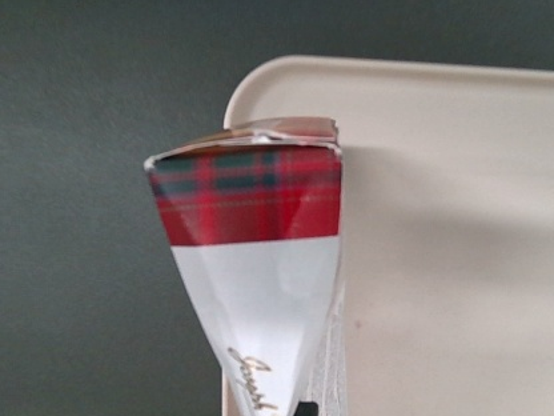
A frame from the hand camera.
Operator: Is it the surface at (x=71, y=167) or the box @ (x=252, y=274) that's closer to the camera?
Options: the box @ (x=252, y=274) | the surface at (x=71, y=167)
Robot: the box @ (x=252, y=274)
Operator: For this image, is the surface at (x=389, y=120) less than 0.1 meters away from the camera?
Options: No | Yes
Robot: No
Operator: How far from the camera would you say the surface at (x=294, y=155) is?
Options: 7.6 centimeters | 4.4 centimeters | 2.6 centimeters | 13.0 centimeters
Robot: 13.0 centimeters
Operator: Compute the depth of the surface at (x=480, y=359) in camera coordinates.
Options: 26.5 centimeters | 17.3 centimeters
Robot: 26.5 centimeters
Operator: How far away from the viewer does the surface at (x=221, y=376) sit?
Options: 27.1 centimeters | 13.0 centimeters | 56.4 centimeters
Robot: 27.1 centimeters
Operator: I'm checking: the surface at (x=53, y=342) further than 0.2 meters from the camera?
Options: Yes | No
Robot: Yes
